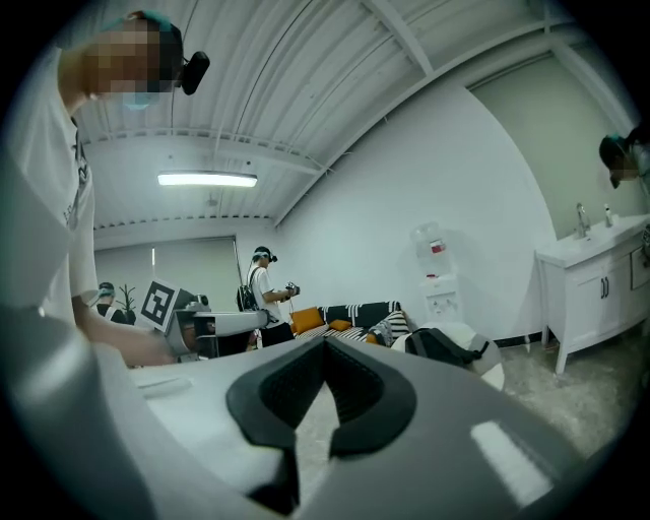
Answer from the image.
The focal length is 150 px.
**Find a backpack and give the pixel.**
column 444, row 346

